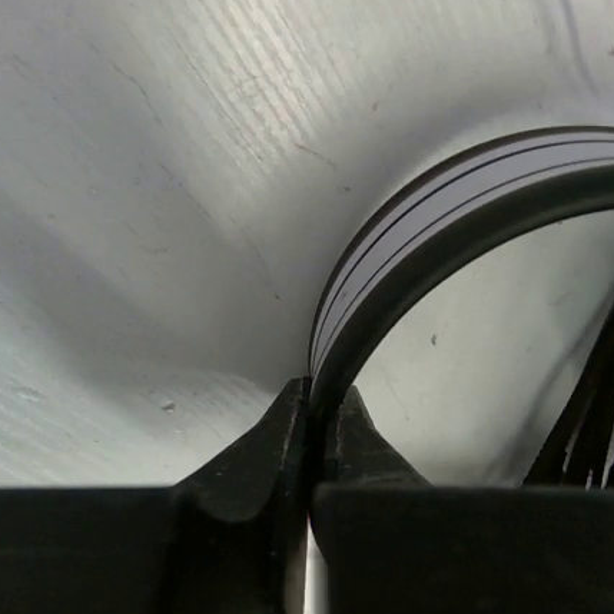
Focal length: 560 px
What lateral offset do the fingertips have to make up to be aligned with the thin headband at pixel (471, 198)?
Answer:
Right by 3.0 centimeters.
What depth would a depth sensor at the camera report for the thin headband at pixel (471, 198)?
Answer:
11.0 centimeters.
